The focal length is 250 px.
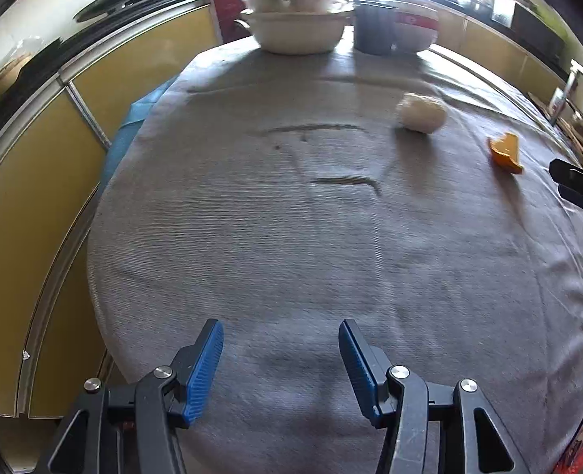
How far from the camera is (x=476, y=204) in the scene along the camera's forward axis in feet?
0.564

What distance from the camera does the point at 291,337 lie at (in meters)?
0.131

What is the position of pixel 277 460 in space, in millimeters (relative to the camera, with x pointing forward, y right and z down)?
(94, -6, 120)

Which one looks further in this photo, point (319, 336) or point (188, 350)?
point (319, 336)

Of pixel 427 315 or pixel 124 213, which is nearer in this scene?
pixel 427 315

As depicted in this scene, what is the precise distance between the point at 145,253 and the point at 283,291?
105 millimetres

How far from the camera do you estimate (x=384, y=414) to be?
0.192 feet

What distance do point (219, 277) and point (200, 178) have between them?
3.55 inches

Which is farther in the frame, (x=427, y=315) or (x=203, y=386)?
(x=427, y=315)

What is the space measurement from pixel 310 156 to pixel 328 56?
0.259m

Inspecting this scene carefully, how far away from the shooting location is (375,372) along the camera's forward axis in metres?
0.075

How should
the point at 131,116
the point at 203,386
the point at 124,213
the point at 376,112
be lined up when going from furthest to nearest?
the point at 131,116 → the point at 376,112 → the point at 124,213 → the point at 203,386

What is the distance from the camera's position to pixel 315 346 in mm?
128

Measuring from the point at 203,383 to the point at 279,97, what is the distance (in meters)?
0.274

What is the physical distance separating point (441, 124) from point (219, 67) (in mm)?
322

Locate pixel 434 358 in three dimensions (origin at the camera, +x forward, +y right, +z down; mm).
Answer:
(119, 88, 70)

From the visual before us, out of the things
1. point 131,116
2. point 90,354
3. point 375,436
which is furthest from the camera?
point 90,354

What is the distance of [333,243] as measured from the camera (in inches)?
6.24

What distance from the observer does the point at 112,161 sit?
0.217 meters

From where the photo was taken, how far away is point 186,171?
197 mm

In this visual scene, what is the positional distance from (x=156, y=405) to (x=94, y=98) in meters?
0.450

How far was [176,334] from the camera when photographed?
0.132 metres

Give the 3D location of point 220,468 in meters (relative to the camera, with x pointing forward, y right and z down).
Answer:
(0.091, -0.039, 0.130)
